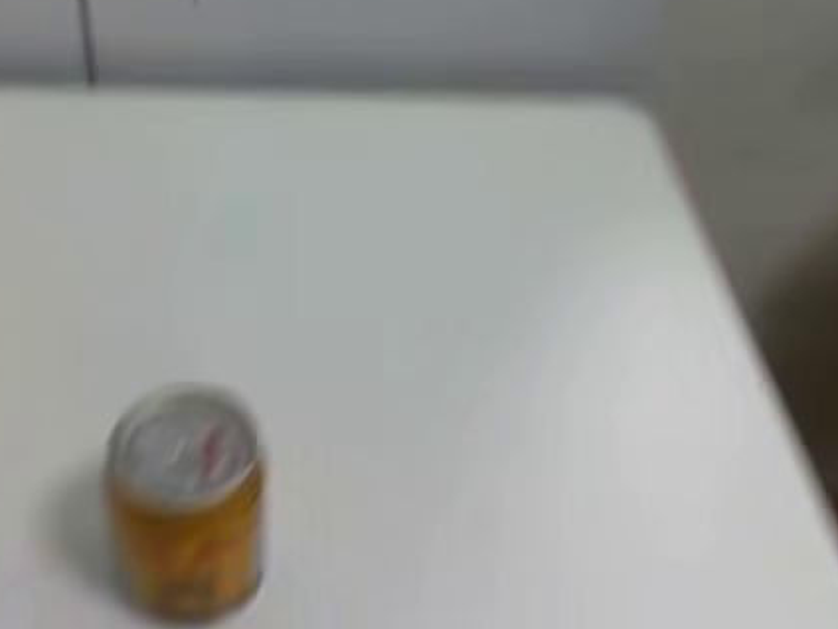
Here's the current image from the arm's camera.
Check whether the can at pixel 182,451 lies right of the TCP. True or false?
False

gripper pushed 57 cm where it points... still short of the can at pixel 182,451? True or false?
False

